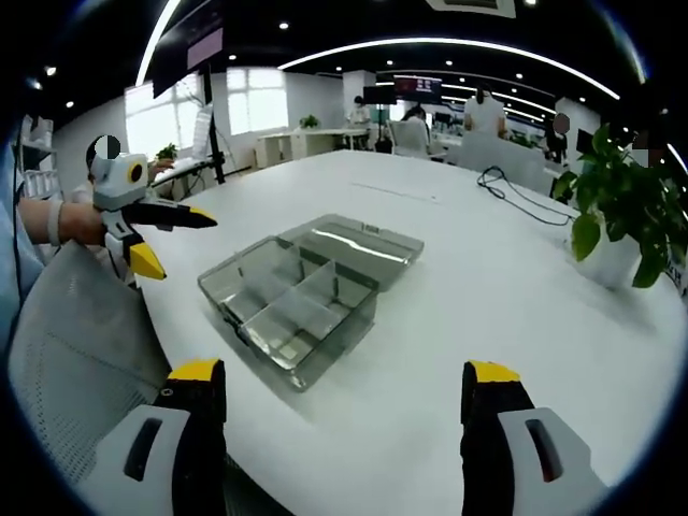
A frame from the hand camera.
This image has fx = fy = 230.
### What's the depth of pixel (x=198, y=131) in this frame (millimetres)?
Around 734 millimetres.

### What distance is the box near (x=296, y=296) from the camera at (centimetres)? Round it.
I'd say 20 centimetres.

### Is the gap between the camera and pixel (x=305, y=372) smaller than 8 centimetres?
Nope

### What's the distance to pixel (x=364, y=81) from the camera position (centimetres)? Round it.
Roughly 435 centimetres.

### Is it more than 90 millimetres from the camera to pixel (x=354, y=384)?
Yep

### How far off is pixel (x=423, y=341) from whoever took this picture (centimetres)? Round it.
Somewhere near 20 centimetres.

